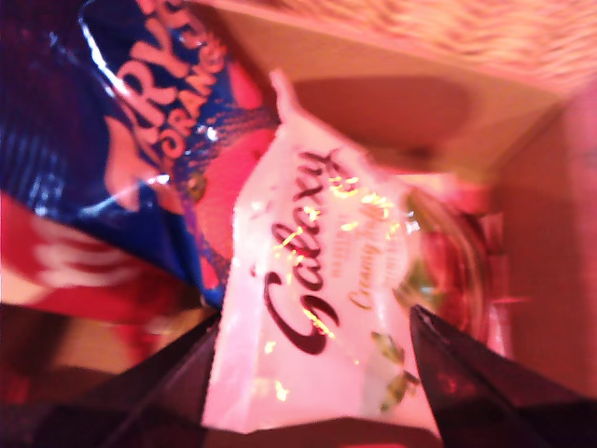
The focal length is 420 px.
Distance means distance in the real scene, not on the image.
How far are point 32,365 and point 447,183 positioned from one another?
214 mm

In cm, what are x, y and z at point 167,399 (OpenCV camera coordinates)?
(-2.9, 3.6, 8.9)

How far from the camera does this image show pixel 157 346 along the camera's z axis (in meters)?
0.18

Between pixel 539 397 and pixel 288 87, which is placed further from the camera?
pixel 288 87

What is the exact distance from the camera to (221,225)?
13.1 centimetres

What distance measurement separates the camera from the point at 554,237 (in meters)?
0.18

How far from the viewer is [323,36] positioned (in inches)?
7.17

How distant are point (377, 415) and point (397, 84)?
5.80 inches

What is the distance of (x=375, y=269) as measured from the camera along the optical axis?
0.15 m

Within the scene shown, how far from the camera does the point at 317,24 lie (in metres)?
0.18

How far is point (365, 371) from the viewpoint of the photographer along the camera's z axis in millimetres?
138

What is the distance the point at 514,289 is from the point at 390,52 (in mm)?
122

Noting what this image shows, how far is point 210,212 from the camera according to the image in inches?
5.11

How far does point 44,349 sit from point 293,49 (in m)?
0.16

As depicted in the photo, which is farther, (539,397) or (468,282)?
(468,282)

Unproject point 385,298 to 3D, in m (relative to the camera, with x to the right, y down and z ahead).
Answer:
(0.029, 0.025, 0.150)

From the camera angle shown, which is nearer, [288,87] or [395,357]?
[395,357]

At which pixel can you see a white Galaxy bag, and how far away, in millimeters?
[317, 299], 141 millimeters
